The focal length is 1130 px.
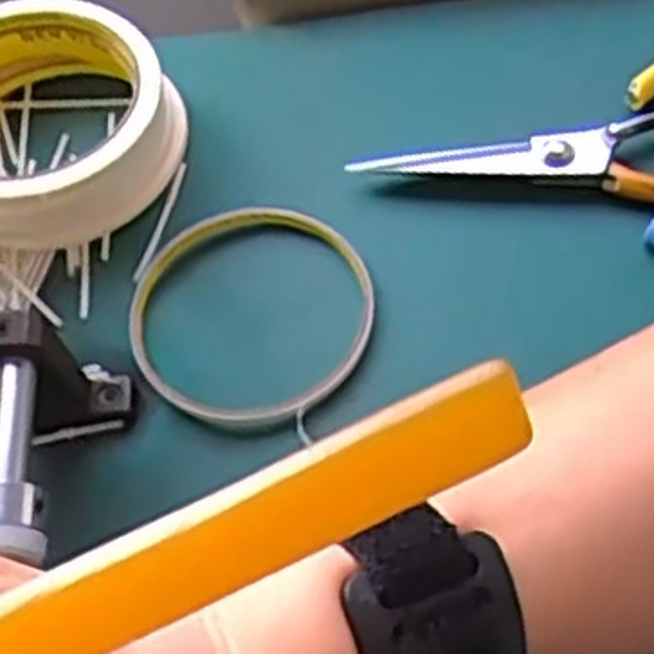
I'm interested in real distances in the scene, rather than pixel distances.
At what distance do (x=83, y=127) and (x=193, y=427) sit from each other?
142 millimetres

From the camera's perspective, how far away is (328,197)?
0.428 meters

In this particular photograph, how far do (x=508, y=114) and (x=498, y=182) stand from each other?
75 millimetres

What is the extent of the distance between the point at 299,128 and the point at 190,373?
118mm

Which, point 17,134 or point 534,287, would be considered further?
point 17,134

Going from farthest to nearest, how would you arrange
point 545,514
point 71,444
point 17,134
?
point 17,134 > point 71,444 > point 545,514

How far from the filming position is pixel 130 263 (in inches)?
16.34

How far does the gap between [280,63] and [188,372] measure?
143 mm

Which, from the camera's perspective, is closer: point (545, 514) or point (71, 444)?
point (545, 514)

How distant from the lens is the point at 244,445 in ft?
1.218

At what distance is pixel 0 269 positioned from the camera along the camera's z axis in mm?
409

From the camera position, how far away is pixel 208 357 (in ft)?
1.271

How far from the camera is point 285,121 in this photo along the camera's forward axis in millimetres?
449

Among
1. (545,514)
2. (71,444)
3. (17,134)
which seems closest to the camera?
(545,514)

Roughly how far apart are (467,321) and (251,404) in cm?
7.9

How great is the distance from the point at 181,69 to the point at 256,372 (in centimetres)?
14.0

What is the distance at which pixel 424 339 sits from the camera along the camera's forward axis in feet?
1.266

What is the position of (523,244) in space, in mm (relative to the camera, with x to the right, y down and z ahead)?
(71, -30, 405)

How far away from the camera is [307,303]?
0.395 metres

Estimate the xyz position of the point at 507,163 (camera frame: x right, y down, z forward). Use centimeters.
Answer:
(6.5, -5.9, 40.4)

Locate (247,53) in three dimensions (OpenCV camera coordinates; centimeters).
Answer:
(-3.1, -11.0, 45.9)

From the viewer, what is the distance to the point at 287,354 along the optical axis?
0.383 meters
